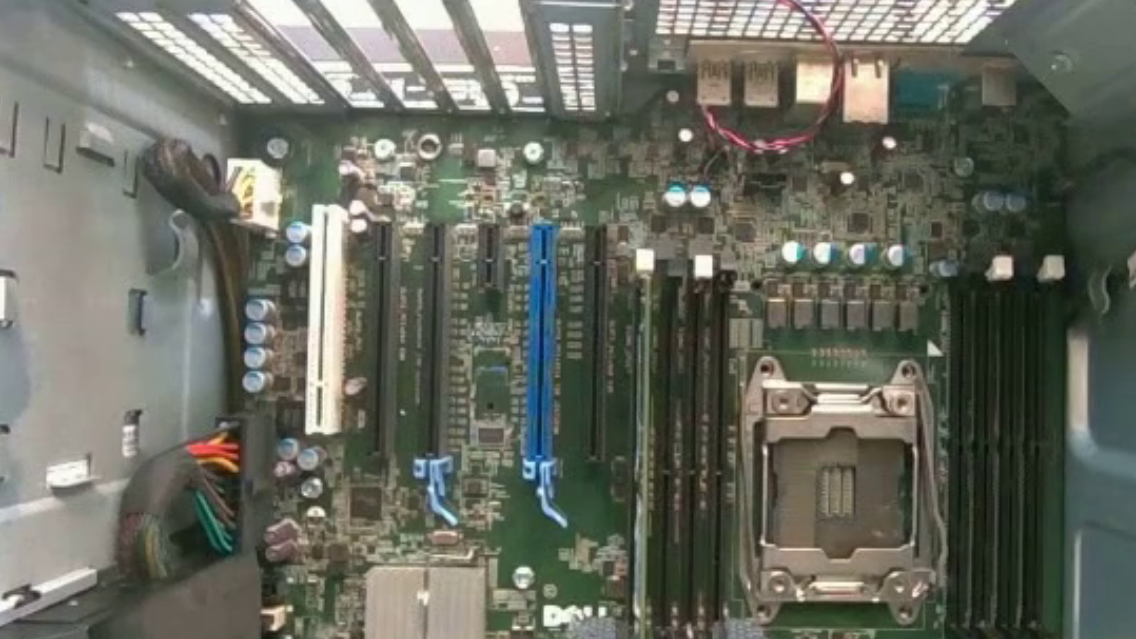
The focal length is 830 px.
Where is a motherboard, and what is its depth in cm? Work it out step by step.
Position in the image: (635, 374)
Edge pixels: (280, 425), (1061, 408)
Apparent span = √((1061 - 280)² + (425 - 408)²) = 781 px
Physical span ≈ 30.7 cm
Depth = focal length · physical span / apparent span = 830 · 30.7 / 781 = 32.6 cm
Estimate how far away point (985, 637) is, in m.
0.32
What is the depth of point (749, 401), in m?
0.33
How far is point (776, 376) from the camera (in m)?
0.33
